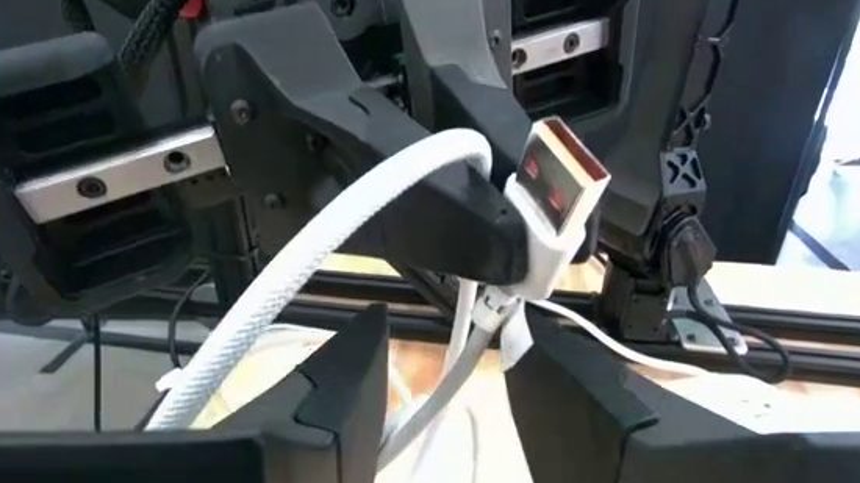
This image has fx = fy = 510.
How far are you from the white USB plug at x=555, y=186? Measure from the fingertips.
About 48 mm
